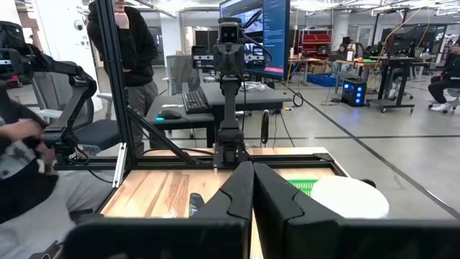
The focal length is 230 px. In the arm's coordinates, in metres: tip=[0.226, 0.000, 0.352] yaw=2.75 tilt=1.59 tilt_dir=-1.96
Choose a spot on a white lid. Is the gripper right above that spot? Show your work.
White lid: pixel (346, 194)
Going straight down, the gripper lands: below the image
Offset right in the image ~ 0.165 m
Offset up in the image ~ 0.205 m
Image right, in the arm's axes = (cos(yaw), sin(yaw)) = (cos(2.75), sin(2.75)) = (-0.924, 0.382)
Image up, in the arm's axes = (-sin(yaw), cos(yaw)) = (-0.382, -0.924)
Move = offset right * image right + offset up * image up = 0.165 * (-0.924, 0.382) + 0.205 * (-0.382, -0.924) = (-0.231, -0.126) m
New position = tip + move = (0.226, 0.000) + (-0.231, -0.126) = (-0.005, -0.126) m
Length of the move = sqrt((-0.231)**2 + (-0.126)**2) = 0.263 m
Lined up (within 0.02 m)? 0.263 >= 0.02, so no
